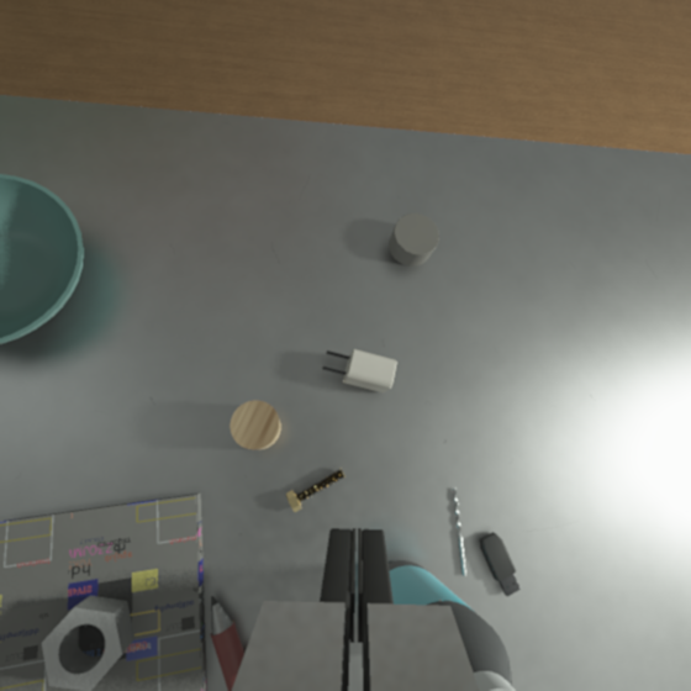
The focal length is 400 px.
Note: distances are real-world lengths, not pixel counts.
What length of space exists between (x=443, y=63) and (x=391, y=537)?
4.784ft

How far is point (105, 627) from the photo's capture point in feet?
0.759

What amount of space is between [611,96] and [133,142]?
1602 millimetres

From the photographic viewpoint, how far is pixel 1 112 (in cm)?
33.9

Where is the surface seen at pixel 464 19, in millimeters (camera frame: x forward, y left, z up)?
(1342, -398, 1092)

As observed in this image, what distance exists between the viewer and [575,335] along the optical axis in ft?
1.175

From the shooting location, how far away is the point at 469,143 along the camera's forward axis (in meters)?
0.397

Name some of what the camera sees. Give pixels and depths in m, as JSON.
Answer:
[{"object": "nut", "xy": [67, 649], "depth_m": 0.234}, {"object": "plug", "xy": [367, 370], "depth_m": 0.295}, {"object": "book", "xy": [115, 566], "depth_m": 0.257}, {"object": "marker", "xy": [226, 643], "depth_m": 0.251}, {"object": "bolt", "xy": [312, 490], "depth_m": 0.287}, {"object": "cylinder", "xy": [256, 425], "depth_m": 0.267}]

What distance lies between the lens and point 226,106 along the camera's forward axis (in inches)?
44.39

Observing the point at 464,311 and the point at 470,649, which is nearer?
the point at 470,649

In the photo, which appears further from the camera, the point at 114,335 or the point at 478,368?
the point at 478,368

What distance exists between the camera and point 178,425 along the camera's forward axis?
29.4cm

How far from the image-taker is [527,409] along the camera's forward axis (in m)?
0.334

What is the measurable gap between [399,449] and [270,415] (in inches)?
4.18

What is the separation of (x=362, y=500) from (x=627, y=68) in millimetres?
1806

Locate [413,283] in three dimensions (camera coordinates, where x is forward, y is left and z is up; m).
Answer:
(0.350, -0.060, 0.054)

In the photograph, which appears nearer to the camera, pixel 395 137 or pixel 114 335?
pixel 114 335

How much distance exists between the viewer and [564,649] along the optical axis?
0.953 feet
